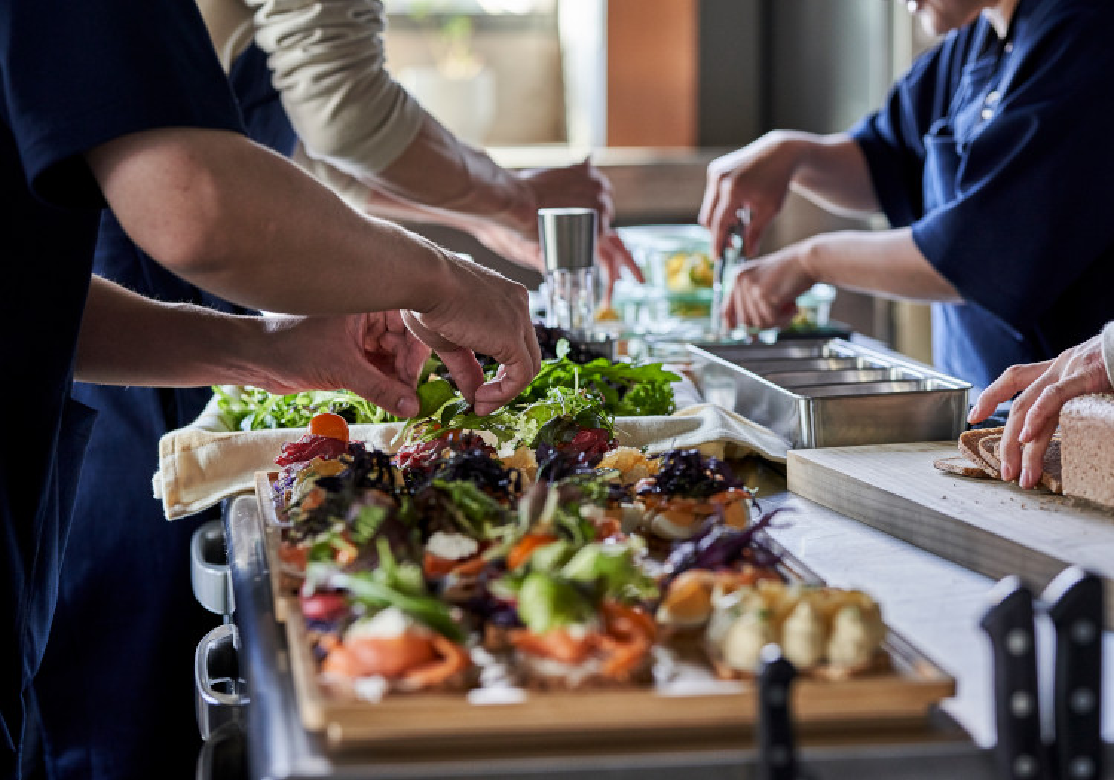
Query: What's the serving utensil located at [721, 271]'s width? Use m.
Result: That'd be about 0.036 m.
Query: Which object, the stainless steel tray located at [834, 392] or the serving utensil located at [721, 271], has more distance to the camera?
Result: The serving utensil is further.
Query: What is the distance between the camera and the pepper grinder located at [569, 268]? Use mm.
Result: It's about 1837 mm away.
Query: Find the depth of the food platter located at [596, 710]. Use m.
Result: It's about 1.069 m away.
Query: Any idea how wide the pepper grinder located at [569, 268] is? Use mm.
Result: Looks like 46 mm.
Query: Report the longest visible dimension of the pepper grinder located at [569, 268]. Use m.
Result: It's 0.122 m long.
